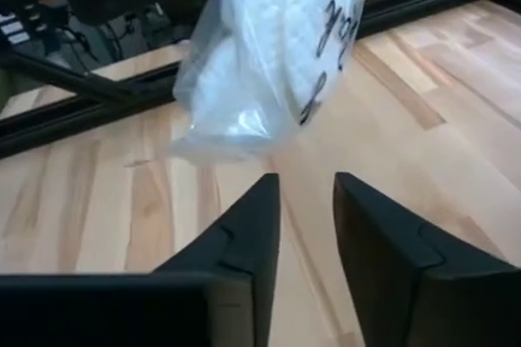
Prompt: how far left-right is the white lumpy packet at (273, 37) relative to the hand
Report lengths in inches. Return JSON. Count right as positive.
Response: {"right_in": -0.4}

